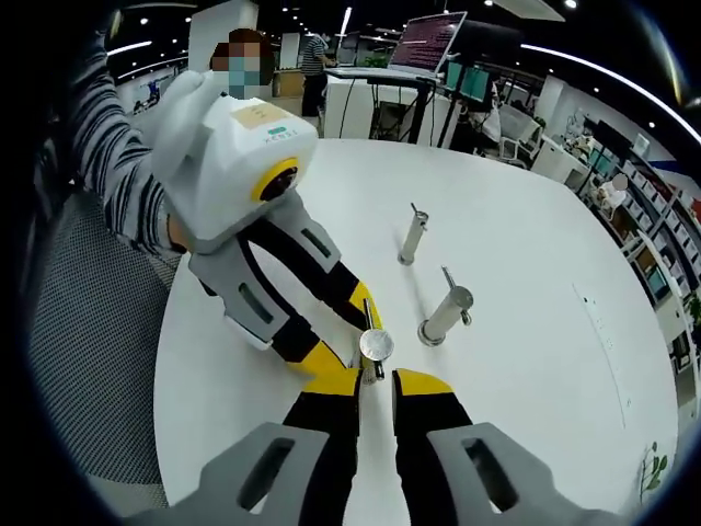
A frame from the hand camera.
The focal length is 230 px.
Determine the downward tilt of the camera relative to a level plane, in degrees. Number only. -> 49
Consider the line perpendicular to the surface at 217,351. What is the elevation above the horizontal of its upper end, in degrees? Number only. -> 90
